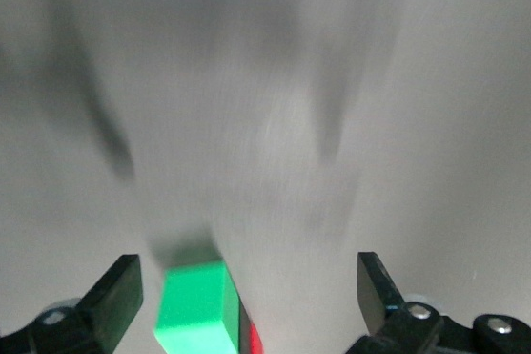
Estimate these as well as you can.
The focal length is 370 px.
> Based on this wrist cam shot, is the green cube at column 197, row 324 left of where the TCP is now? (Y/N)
Y
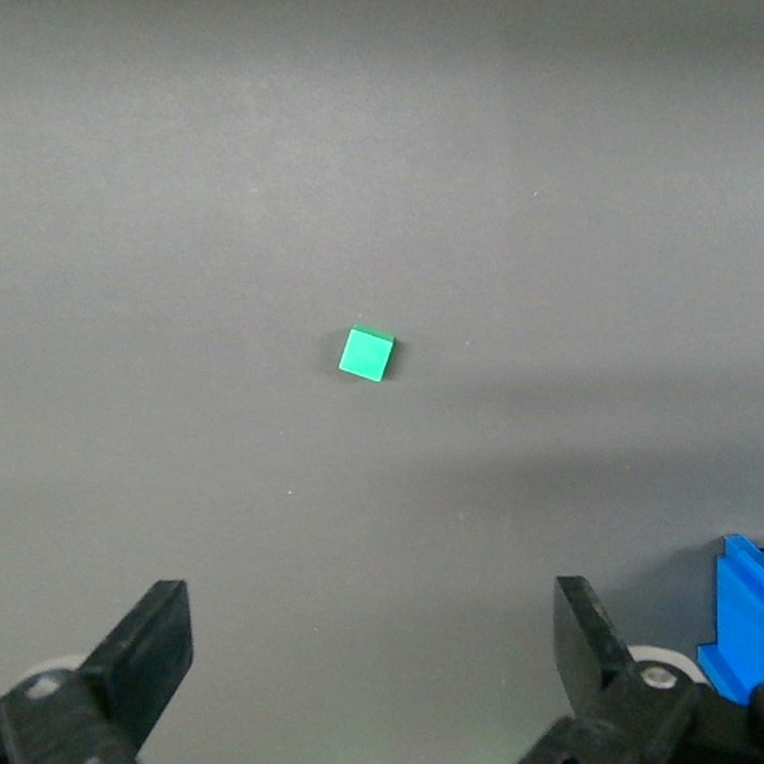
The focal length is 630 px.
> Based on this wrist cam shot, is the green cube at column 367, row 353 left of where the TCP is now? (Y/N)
Y
